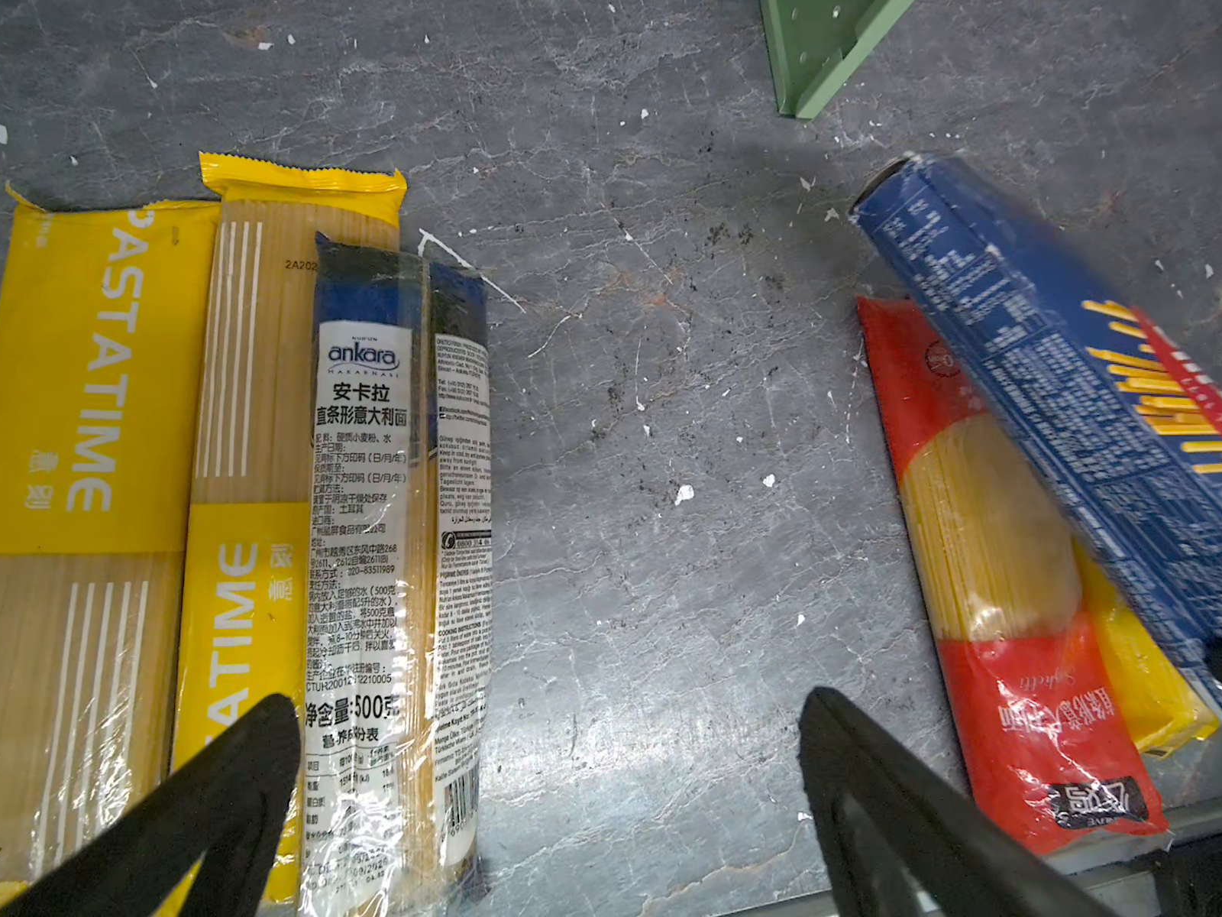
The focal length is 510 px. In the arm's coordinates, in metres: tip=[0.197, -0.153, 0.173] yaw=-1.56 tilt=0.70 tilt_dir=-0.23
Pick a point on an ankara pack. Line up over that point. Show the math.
Ankara pack: pixel (365, 476)
Where the gripper would land: (489, 626)
Error right in the image ≈ -0.053 m
Error up in the image ≈ 0.060 m
Image right, in the arm's axes = (cos(yaw), sin(yaw)) = (cos(-1.56), sin(-1.56)) = (0.011, -1.000)
Image up, in the arm's axes = (-sin(yaw), cos(yaw)) = (1.000, 0.011)
Move = error right × image right + error up × image up = -0.053 × (0.011, -1.000) + 0.060 × (1.000, 0.011) = (0.059, 0.054) m
Target = tip + move = (0.197, -0.153) + (0.059, 0.054) = (0.256, -0.099) m
Distance to move = √(0.059² + 0.054²) = 0.080 m
Lined up to begin with (within 0.02 m)? 0.080 ≥ 0.02, so no
